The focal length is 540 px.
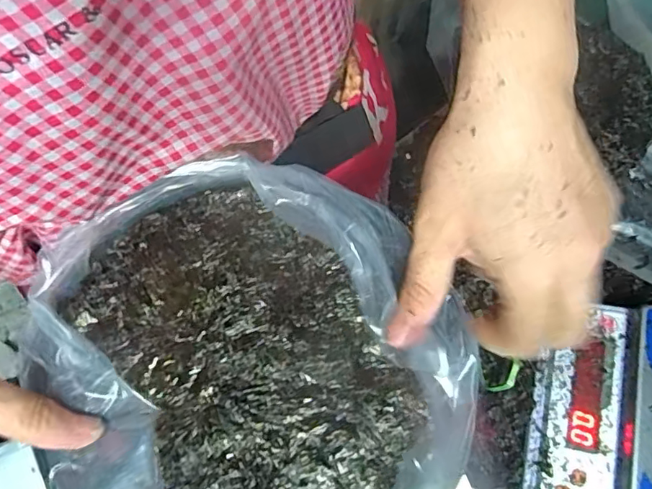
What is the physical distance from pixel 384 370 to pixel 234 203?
122 mm

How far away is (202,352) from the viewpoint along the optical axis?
0.278m

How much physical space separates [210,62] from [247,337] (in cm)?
13.5

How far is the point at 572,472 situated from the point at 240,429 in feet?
1.579

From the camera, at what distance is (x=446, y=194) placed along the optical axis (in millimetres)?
239

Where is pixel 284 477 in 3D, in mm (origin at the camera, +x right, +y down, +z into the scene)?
(-19, 110, 258)

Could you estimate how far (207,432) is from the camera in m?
0.266

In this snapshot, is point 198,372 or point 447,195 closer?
point 447,195

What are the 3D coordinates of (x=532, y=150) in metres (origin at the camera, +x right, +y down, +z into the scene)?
(0.089, -0.040, 0.228)

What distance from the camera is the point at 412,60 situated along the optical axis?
771mm

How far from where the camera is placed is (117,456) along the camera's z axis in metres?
0.263

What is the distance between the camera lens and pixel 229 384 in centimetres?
27.2

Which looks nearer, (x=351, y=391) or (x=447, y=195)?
(x=447, y=195)

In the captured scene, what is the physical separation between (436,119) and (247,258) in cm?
56.5

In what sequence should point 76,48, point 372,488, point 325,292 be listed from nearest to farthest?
1. point 76,48
2. point 372,488
3. point 325,292

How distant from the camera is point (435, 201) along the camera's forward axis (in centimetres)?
24.2

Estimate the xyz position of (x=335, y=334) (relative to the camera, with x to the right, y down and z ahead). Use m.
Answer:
(0.005, 0.047, 0.281)

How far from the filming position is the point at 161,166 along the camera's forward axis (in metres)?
0.267

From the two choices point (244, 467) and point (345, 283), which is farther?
point (345, 283)

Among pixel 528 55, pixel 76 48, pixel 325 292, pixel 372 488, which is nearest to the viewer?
pixel 76 48

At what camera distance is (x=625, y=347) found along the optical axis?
61.4cm

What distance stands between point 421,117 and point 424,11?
0.473 feet

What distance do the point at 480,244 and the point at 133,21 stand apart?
0.537 feet
